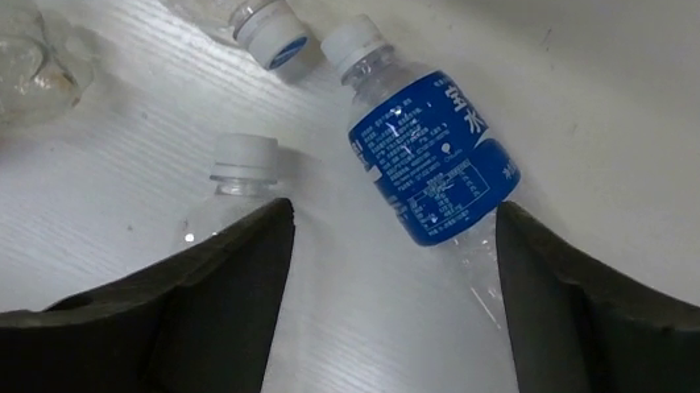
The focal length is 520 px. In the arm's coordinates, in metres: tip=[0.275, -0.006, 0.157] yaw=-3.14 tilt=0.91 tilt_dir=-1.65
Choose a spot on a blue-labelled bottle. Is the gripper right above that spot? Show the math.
Blue-labelled bottle: at (425, 145)
Going straight down, the gripper lands at: (381, 193)
Error right in the picture: about 0.019 m
Error up in the picture: about 0.022 m
Picture right, in the arm's axes = (cos(yaw), sin(yaw)) = (cos(-3.14), sin(-3.14)) = (-1.000, -0.002)
Picture up, in the arm's axes = (-sin(yaw), cos(yaw)) = (0.002, -1.000)
Move = error right * picture right + error up * picture up = 0.019 * (-1.000, -0.002) + 0.022 * (0.002, -1.000) = (-0.019, -0.022) m
New position = tip + move = (0.275, -0.006) + (-0.019, -0.022) = (0.256, -0.028) m
Distance to move = sqrt((-0.019)^2 + (-0.022)^2) = 0.029 m
Lined up (within 0.02 m)? 0.029 >= 0.02, so no
